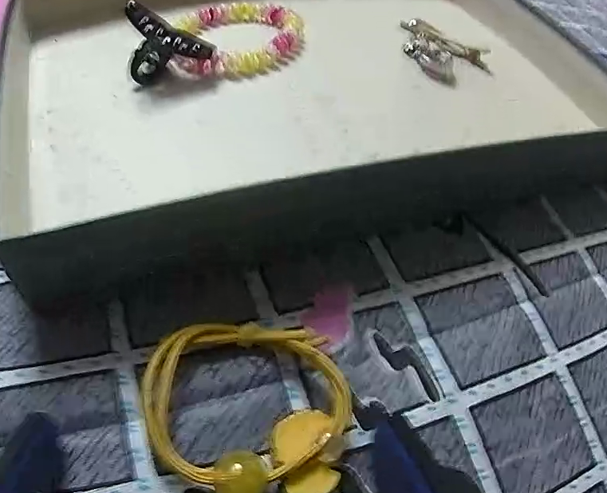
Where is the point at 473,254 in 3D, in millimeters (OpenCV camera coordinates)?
(60, 2, 167)

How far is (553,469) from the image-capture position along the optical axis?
0.398 ft

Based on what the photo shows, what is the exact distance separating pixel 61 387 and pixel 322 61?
0.185 m

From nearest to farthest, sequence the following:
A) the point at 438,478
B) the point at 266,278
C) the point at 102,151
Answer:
1. the point at 438,478
2. the point at 266,278
3. the point at 102,151

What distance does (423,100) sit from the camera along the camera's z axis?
217 millimetres

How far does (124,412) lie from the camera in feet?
0.382

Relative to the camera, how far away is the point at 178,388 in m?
0.123

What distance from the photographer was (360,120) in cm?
20.0

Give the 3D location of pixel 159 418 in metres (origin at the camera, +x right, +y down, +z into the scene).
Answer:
(-0.035, 0.043, 0.113)

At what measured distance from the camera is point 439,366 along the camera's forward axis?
138mm

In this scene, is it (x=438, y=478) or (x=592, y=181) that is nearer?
(x=438, y=478)

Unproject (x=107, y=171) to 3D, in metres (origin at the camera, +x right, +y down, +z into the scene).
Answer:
(-0.071, -0.029, 0.169)

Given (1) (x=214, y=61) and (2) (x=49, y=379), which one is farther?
(1) (x=214, y=61)

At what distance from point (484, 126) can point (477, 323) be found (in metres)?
0.105

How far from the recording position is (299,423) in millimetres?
117

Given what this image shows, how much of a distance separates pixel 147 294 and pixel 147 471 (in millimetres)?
53

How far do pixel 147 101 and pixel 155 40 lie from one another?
1.09 inches

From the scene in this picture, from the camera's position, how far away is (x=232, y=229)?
0.132 meters

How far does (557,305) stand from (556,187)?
58 millimetres

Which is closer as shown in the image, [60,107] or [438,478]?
[438,478]

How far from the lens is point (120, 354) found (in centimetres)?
12.6

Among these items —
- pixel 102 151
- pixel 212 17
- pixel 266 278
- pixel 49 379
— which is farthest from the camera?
pixel 212 17

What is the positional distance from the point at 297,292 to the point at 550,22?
239mm
